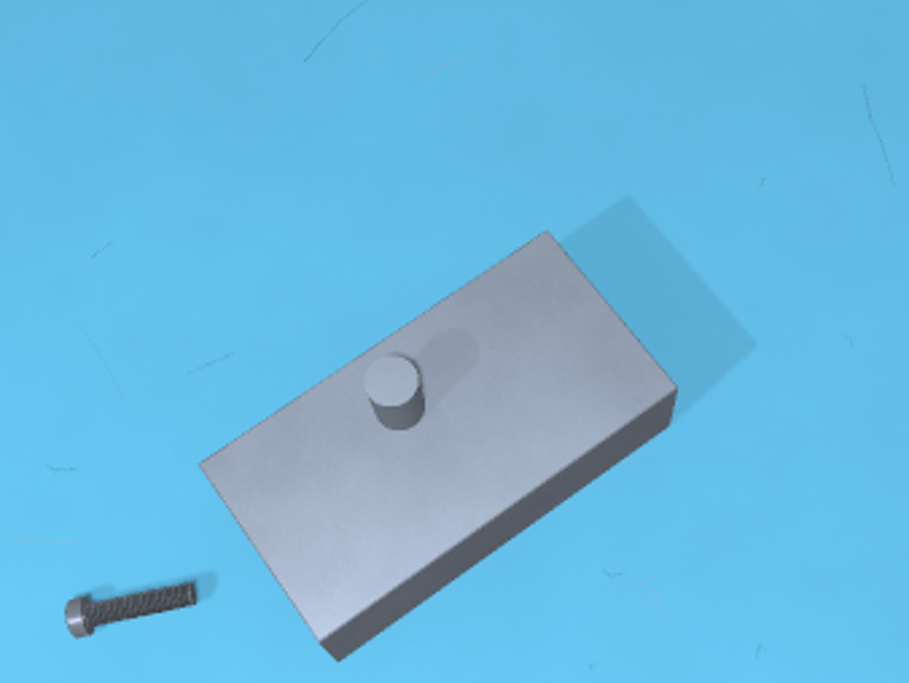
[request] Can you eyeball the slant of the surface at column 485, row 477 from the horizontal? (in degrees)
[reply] 0
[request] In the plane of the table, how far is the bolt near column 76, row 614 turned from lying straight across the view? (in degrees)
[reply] 11
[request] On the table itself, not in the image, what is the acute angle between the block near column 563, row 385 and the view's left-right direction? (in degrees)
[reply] 35
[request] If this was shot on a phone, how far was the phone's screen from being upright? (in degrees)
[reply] 67
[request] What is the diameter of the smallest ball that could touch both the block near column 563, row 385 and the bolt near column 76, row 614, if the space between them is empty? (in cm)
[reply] 2.3
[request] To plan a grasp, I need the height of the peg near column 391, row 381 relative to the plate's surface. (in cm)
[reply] 2.1
